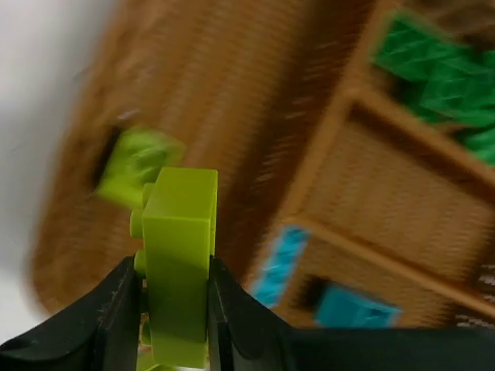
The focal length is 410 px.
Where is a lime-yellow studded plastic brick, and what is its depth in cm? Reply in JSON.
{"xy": [175, 222], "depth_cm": 11.4}
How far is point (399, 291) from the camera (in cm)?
35.0
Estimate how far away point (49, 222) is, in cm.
20.3
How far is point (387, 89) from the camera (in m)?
0.290
